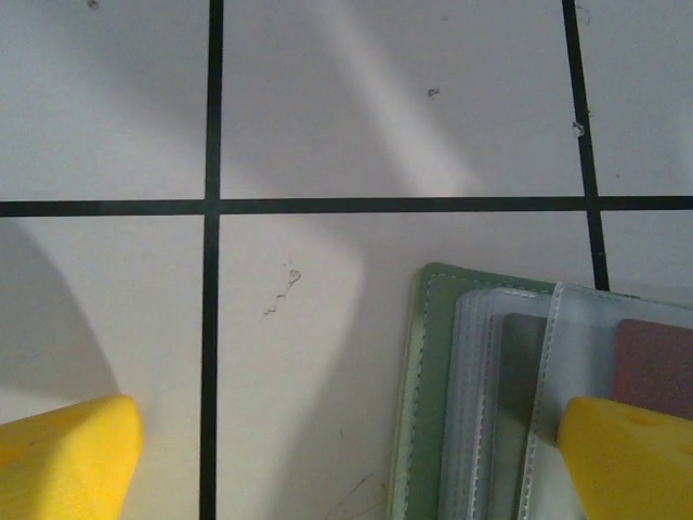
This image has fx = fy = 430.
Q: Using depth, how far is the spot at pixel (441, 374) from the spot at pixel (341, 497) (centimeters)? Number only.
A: 3.7
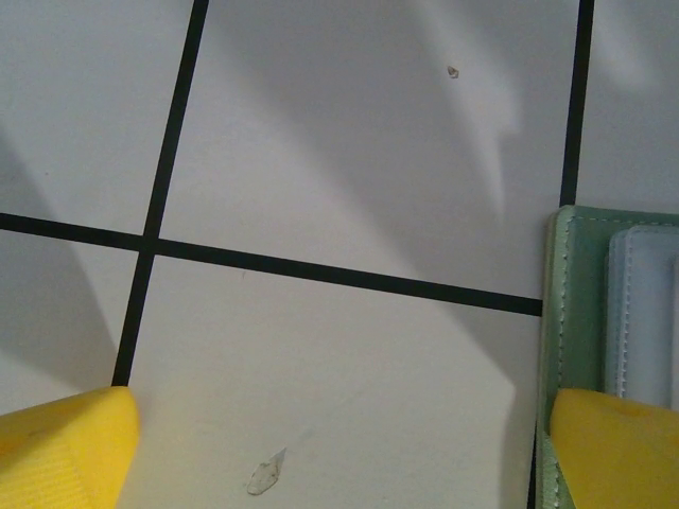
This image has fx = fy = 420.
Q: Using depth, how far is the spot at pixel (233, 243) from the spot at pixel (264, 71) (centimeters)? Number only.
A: 4.5
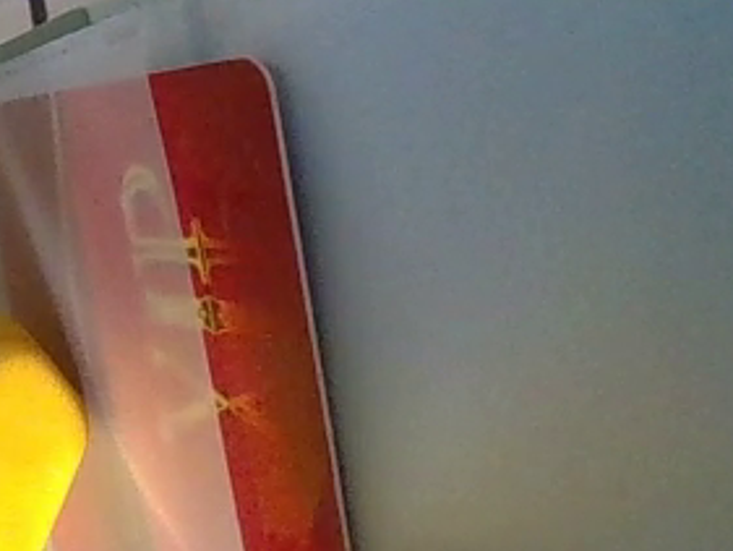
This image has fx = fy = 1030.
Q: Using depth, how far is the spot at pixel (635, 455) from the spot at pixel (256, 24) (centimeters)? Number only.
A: 5.1
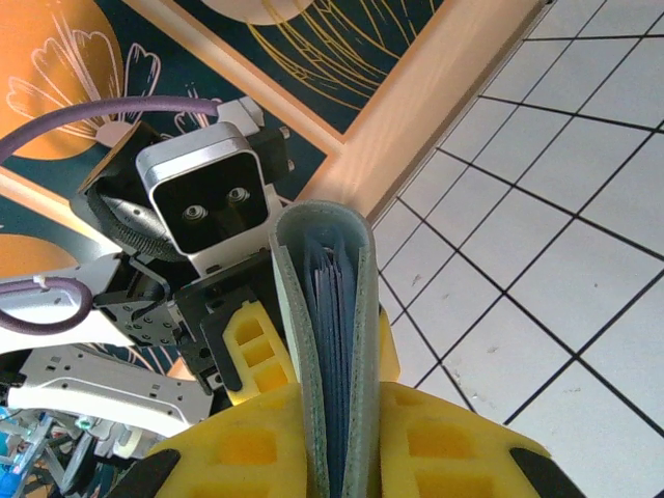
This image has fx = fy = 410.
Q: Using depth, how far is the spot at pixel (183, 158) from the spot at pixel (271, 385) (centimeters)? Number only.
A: 8.8
